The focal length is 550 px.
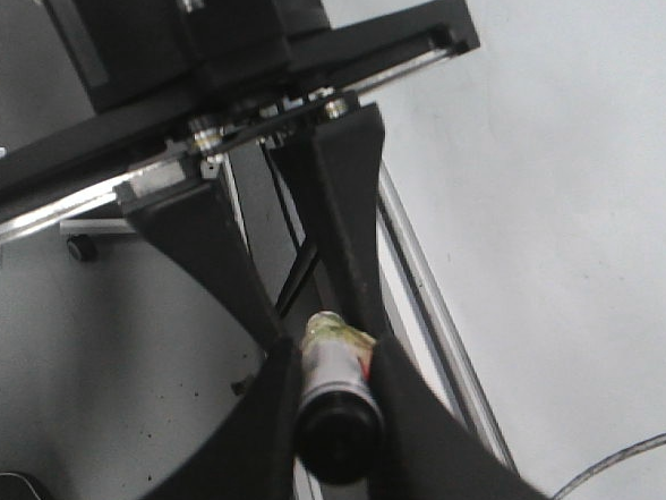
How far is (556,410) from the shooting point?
1.006ft

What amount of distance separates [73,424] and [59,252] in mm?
389

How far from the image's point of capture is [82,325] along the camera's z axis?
1.16 meters

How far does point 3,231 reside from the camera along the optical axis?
132 millimetres

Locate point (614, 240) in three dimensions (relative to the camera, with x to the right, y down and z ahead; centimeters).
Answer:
(13.5, -0.4, 26.6)

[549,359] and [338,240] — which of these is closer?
[338,240]

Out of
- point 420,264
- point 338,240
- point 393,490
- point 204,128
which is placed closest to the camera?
point 393,490

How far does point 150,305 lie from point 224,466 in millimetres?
1225

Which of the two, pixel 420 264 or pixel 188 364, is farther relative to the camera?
pixel 188 364

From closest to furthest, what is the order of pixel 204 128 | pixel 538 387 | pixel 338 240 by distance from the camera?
pixel 204 128 → pixel 338 240 → pixel 538 387

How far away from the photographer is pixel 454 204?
38.1 cm

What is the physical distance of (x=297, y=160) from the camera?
16.1 centimetres

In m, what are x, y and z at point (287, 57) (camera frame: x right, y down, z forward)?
(-0.011, -0.045, 0.128)

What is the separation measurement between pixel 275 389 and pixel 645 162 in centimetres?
22.7

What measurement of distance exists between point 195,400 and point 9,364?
0.35 metres

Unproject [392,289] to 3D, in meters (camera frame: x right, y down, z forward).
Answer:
(0.049, 0.033, 0.460)

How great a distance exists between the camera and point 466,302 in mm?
375

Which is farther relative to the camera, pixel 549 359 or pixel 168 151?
pixel 549 359

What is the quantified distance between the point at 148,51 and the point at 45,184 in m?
0.04

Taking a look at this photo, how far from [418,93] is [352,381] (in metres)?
0.36

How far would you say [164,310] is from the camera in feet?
4.05

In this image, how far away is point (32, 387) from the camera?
106.3 centimetres

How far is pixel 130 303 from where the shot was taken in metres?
1.22
